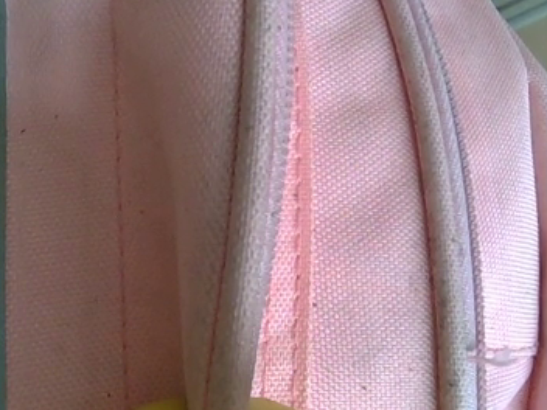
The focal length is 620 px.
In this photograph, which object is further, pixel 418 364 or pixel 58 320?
pixel 418 364

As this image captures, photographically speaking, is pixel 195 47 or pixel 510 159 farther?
pixel 510 159

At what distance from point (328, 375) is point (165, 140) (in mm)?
50

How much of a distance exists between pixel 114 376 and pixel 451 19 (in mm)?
100

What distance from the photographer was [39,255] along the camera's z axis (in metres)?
0.092

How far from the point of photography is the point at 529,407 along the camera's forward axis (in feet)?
0.455

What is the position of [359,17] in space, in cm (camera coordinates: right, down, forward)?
(1.6, -3.5, 11.9)

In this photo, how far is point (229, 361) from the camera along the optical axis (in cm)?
7.9

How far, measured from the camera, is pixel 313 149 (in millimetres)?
112

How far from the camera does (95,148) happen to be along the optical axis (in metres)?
0.097

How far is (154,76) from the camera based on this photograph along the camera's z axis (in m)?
0.091

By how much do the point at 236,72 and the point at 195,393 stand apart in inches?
1.74

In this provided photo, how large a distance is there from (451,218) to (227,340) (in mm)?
58

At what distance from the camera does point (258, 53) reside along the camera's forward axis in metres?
0.086

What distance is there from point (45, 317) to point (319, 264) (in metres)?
0.048

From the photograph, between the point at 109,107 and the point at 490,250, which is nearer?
the point at 109,107

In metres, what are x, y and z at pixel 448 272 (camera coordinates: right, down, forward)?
(0.032, 0.012, 0.117)

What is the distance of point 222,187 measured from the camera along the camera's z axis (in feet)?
0.274

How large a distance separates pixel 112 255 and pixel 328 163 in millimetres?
42

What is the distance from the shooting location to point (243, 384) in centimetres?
7.9

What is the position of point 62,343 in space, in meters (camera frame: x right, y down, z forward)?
(-0.032, 0.021, 0.091)
